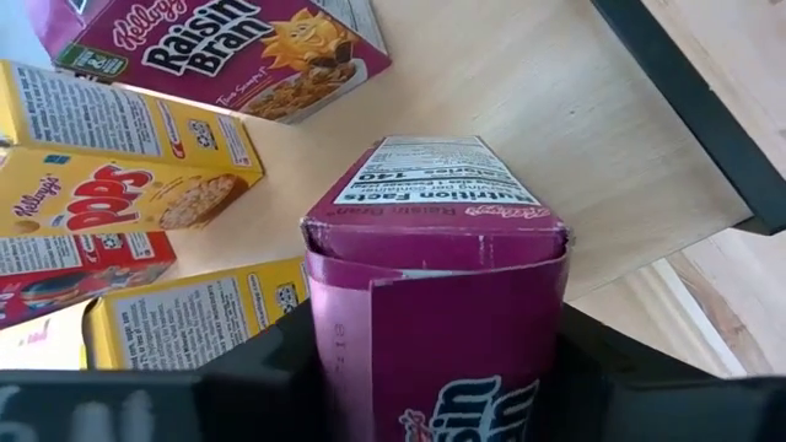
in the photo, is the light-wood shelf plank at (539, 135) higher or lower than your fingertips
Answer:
higher
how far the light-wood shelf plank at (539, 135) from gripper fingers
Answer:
about 10.4cm
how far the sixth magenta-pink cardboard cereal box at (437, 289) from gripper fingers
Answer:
about 5.8cm
